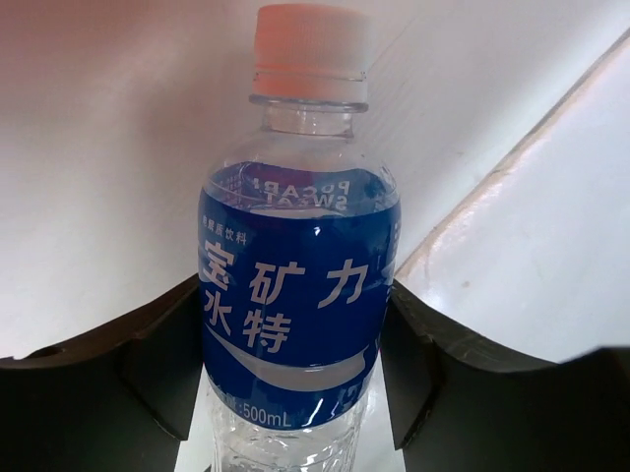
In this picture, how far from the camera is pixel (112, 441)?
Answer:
7.5 centimeters
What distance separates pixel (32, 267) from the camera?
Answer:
17.9 centimeters
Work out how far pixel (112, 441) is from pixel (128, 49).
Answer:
14.0 centimeters
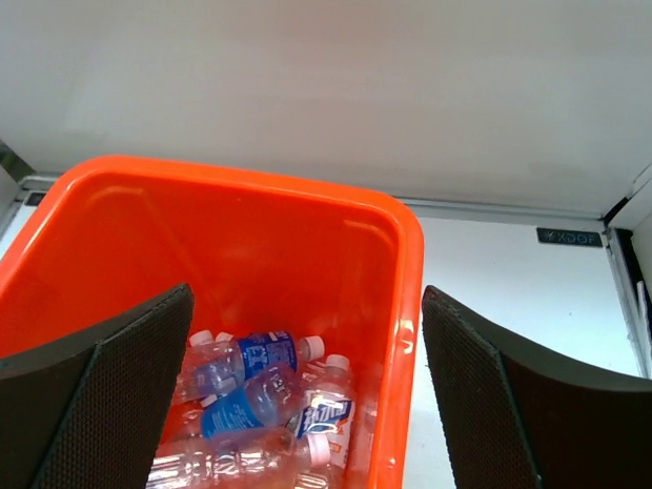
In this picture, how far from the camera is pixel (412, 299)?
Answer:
27.2 centimeters
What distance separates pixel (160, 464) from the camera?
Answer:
41.3 centimeters
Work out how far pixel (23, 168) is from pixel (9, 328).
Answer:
72.5 centimeters
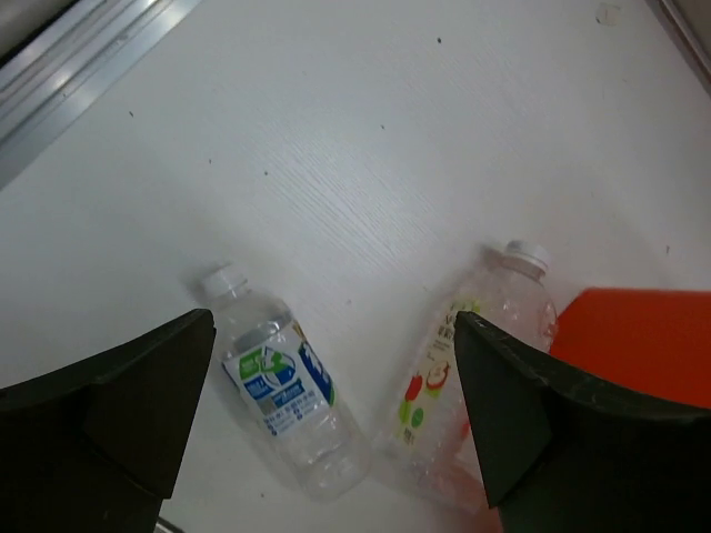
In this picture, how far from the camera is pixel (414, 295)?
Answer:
40.5 centimeters
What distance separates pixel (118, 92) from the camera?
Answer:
32.8 centimeters
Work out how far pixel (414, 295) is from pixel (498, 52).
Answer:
24.7 centimeters
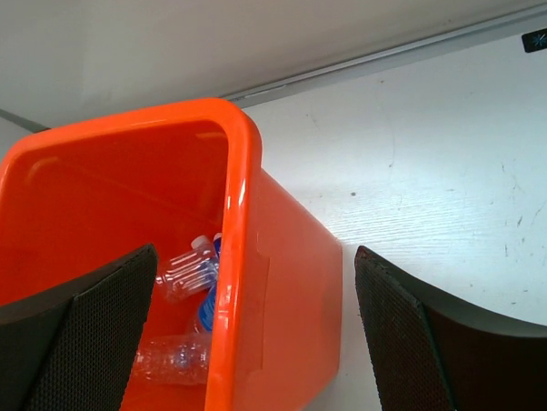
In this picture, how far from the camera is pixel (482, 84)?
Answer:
55.0 centimeters
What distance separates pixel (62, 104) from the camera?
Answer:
78.7 centimeters
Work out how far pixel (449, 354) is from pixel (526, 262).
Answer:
50.0 centimeters
